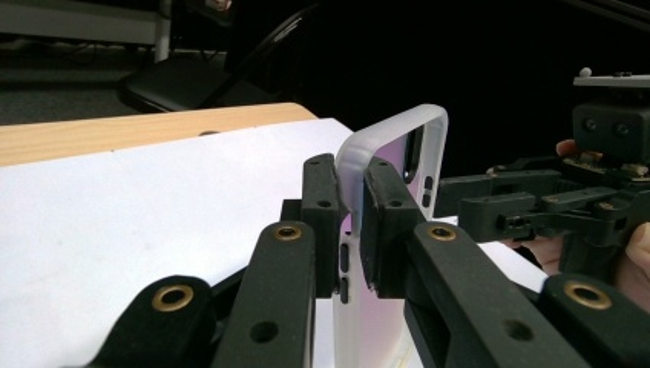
(1) Depth reading at the spot at (175,126)?
A: 22.7 cm B: 216.3 cm C: 48.1 cm D: 102.0 cm
Solution: C
(2) What's the camera's distance to the spot at (167,189)?
A: 62.5 cm B: 35.5 cm
Solution: B
(3) Could you estimate how far the spot at (284,178) is from the camera?
A: 90.9 cm B: 388.5 cm C: 187.9 cm D: 44.0 cm
Solution: D
(4) Could you estimate how far the spot at (298,124) is from the camera?
A: 27.8 cm B: 57.1 cm
Solution: B
(5) Tell me which of the spot at (512,255) and the spot at (281,115) sits nearer to the lens.
A: the spot at (512,255) B: the spot at (281,115)
Solution: A
(6) I need to know if the spot at (201,189) is closer than 20 cm to the camera.
A: No B: Yes
Solution: A
(7) In the actual world, the spot at (167,189) is how far from the spot at (512,255)?
A: 47.2 cm B: 93.5 cm
Solution: A
